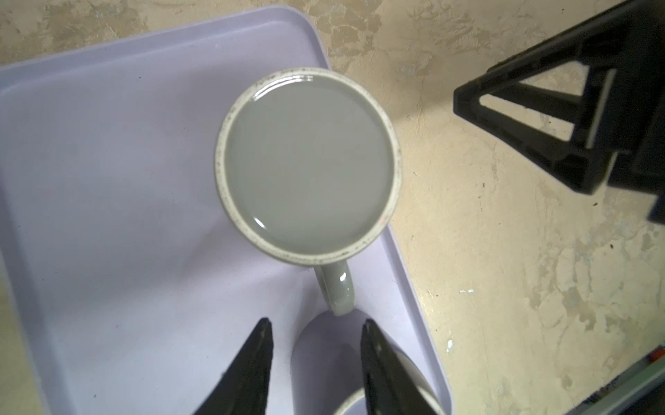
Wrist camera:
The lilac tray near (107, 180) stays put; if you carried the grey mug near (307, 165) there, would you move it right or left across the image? left
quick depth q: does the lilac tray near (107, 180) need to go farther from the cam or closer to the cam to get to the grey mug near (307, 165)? closer
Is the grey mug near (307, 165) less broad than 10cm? Yep.
